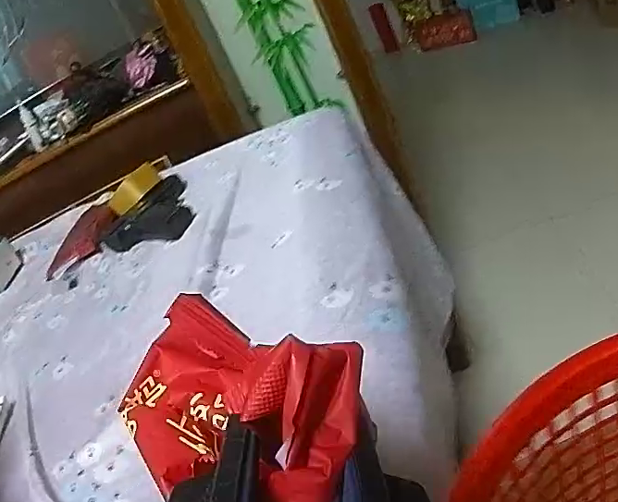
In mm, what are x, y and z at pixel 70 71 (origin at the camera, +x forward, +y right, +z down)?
(1056, -485, -375)

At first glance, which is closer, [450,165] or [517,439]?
[517,439]

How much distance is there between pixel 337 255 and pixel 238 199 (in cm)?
21.8

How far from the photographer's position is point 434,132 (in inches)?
100.19

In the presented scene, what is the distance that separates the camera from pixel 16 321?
0.579m

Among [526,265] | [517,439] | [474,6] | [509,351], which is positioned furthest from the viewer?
[474,6]

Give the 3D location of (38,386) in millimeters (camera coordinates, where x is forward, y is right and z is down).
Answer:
(438, -231, 114)

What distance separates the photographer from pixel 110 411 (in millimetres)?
369

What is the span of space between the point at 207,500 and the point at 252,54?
3.527ft

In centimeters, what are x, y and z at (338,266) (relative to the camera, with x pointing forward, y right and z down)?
(40.8, 2.1, 1.1)

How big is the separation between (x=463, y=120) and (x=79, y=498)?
2.529 metres

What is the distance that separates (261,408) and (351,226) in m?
0.350

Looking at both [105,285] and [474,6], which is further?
[474,6]

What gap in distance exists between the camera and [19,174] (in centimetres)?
97.3

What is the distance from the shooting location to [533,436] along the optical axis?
208 millimetres

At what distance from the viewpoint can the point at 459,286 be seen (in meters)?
1.585

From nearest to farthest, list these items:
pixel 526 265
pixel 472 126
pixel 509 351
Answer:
pixel 509 351, pixel 526 265, pixel 472 126

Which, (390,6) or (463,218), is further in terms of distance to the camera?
(390,6)

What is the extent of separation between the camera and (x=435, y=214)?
1.956m

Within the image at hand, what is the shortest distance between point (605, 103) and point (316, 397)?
98.87 inches

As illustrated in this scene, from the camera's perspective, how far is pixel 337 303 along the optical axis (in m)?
0.368

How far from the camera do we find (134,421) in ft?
0.459

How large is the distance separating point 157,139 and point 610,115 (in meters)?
1.891
